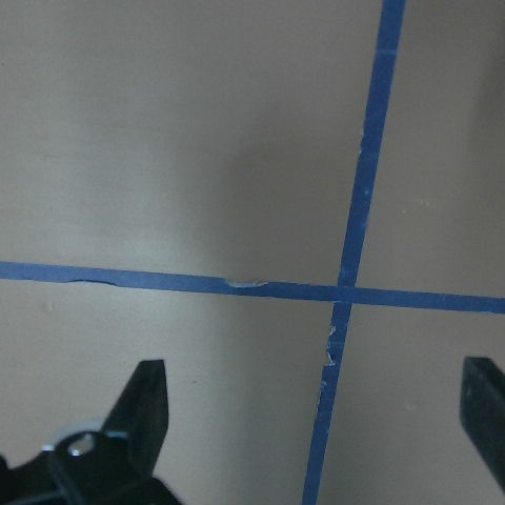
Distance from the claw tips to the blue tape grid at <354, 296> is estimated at 10.9 centimeters.
